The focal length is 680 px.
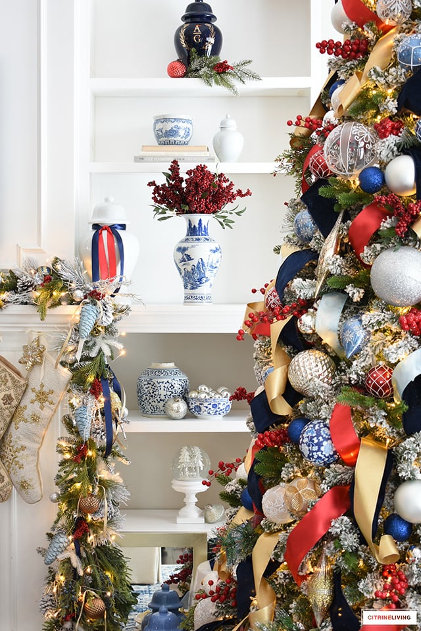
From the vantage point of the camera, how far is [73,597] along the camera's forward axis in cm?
216

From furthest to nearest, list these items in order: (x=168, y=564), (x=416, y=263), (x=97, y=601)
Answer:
(x=168, y=564), (x=97, y=601), (x=416, y=263)

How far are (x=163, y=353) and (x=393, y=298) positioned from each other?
5.78 ft

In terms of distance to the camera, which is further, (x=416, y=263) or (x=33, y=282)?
(x=33, y=282)

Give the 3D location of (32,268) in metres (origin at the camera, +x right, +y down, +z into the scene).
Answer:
(-0.61, -0.16, 2.32)

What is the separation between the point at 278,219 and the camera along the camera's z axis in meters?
2.73

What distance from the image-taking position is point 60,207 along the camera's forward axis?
2.39 metres

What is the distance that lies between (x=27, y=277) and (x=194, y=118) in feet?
3.14

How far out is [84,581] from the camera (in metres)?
2.19

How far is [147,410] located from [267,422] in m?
1.26

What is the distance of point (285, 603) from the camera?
1.19 metres

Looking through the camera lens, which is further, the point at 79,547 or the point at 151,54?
the point at 151,54

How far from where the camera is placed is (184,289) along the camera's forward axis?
2.41 m

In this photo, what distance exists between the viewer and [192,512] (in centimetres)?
246

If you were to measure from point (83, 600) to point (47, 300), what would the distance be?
97 cm

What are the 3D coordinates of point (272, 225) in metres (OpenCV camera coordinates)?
(0.25, -0.36, 2.72)

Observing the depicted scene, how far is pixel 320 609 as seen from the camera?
1078mm

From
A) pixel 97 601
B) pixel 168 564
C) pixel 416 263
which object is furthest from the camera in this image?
pixel 168 564

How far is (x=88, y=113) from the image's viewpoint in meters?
2.56

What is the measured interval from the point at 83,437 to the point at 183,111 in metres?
1.36

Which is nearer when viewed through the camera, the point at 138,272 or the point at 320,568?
the point at 320,568

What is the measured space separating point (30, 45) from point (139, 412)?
1.38 metres

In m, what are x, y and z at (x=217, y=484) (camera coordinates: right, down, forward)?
(0.03, 0.66, 2.67)
